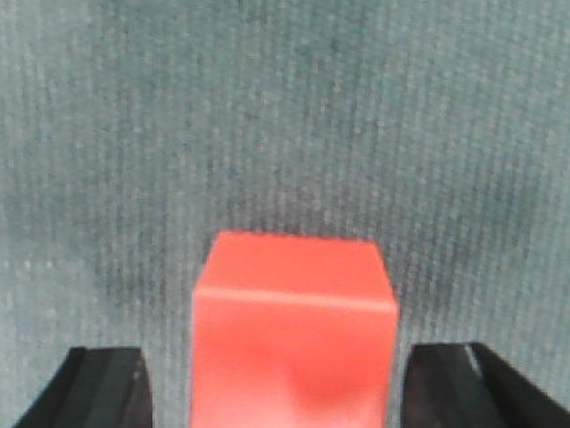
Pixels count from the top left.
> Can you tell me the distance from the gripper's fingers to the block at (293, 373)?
1.6 cm
